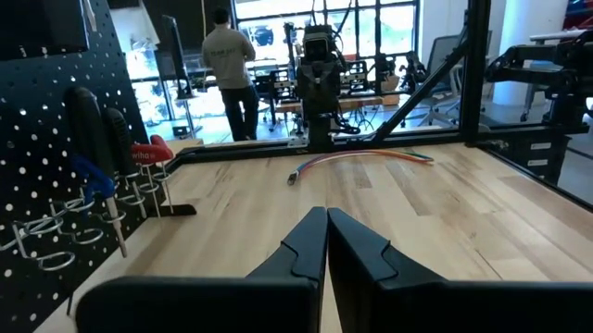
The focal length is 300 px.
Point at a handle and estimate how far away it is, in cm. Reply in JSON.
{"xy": [114, 121], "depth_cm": 30.7}
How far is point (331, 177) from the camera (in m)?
0.510
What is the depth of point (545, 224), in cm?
34.6
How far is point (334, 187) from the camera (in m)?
0.478
